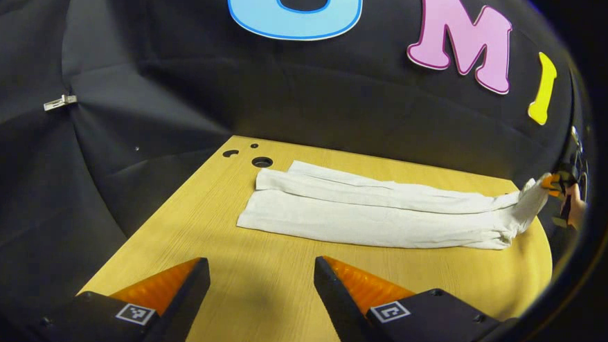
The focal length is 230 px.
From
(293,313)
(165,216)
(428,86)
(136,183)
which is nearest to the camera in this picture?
(293,313)

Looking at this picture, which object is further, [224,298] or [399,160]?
[399,160]

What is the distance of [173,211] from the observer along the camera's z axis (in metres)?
0.363

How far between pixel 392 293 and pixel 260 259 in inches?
9.91

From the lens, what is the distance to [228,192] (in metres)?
0.443

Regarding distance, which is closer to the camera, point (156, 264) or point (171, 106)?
point (156, 264)

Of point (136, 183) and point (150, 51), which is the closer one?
point (150, 51)

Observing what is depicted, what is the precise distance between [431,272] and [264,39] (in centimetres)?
61.9

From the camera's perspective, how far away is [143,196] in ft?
1.951

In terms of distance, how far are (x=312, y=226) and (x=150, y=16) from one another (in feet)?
2.303

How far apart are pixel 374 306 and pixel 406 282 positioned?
0.876ft

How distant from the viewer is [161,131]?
0.559m

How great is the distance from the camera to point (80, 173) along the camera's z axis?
1.279ft

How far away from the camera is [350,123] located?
564mm

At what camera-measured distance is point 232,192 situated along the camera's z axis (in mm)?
442

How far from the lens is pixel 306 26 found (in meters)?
0.374

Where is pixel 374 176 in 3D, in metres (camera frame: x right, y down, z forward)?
(0.186, 0.016, 0.558)

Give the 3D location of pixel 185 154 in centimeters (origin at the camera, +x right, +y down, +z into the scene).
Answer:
(-38.0, -6.1, 64.2)

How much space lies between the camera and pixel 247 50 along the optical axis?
431 millimetres

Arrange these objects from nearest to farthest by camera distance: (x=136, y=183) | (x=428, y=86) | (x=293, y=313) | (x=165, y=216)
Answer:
(x=293, y=313), (x=165, y=216), (x=428, y=86), (x=136, y=183)

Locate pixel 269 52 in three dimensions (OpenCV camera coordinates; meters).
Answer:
(-0.066, -0.304, 0.433)

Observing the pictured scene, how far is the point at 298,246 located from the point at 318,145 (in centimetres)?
37.4

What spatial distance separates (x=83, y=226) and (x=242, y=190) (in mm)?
575
